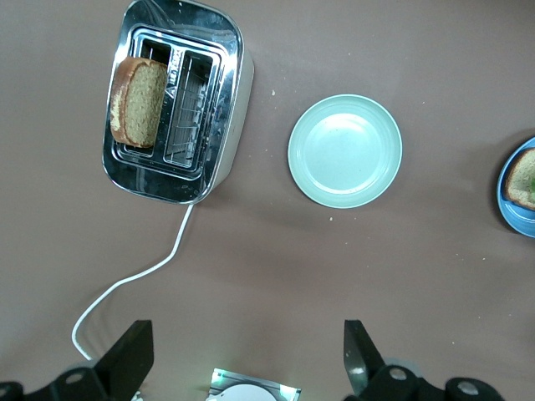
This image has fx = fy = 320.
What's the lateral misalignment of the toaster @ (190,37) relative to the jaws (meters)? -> Left by 0.084 meters.
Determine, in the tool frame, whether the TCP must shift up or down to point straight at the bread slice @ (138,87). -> Up.
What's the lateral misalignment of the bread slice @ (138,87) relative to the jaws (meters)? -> Left by 0.141 meters.
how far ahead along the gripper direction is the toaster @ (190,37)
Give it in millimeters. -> 236 millimeters.
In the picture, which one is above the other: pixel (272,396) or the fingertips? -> The fingertips.
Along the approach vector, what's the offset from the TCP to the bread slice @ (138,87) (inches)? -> 8.7 inches.
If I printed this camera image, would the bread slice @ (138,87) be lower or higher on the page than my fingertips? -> Higher.
